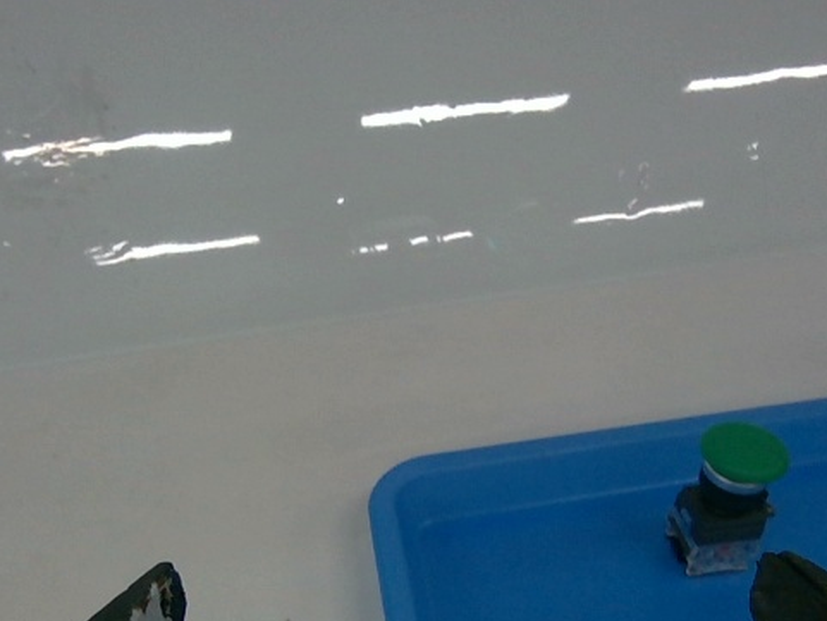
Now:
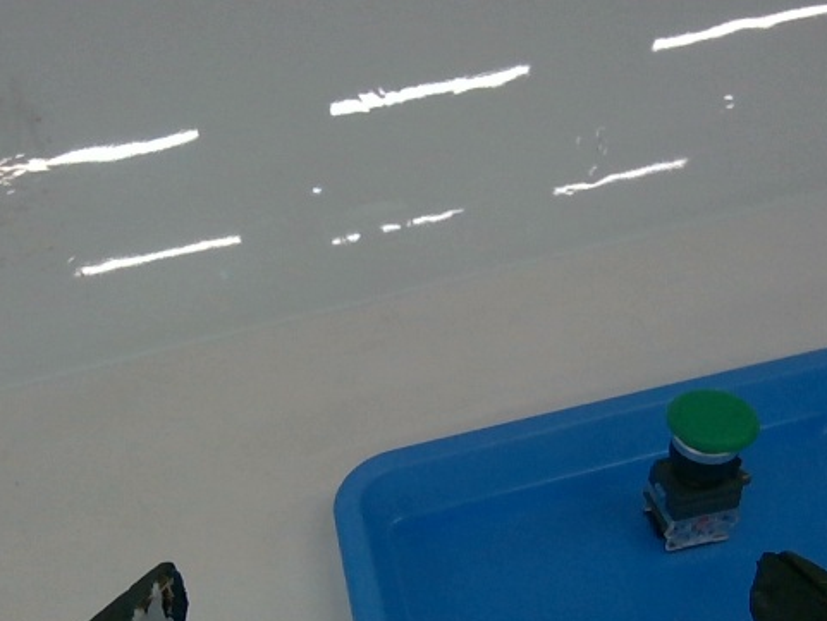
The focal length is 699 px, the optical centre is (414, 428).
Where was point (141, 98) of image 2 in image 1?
[207, 96]
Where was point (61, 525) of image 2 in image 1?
[95, 500]
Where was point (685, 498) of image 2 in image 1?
[710, 524]
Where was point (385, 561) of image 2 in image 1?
[414, 562]
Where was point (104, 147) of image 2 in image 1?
[160, 136]
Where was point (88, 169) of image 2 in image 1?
[144, 157]
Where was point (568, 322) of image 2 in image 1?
[599, 347]
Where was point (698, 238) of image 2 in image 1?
[729, 277]
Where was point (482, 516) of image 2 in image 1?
[509, 527]
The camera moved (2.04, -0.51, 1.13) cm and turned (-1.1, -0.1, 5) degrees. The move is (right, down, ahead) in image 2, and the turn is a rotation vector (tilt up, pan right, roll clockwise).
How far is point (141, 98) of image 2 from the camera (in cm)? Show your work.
In image 1: (207, 96)
Lens distortion: small
With the camera's turn undone = (207, 96) rotated by (1.1, 0.1, -5) degrees = (177, 99)
Disparity in x = 177 - 141 = 36 px
Pixels from centre = 177 - 414 = -237 px
Depth = (focal length * move right - pixels from centre * move ahead) / disparity = (699 * 2.04 - (-237) * 1.13) / 36 = (1425.96 - (-267.81)) / 36 = 1693.77 / 36 = 47.0 cm
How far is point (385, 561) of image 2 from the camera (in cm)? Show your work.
In image 1: (414, 562)
Lens distortion: small
With the camera's turn undone = (414, 562) rotated by (1.1, 0.1, -5) degrees = (426, 548)
Disparity in x = 426 - 385 = 41 px
Pixels from centre = 426 - 414 = 12 px
Depth = (focal length * move right - pixels from centre * move ahead) / disparity = (699 * 2.04 - 12 * 1.13) / 41 = (1425.96 - 13.56) / 41 = 1412.4 / 41 = 34.4 cm
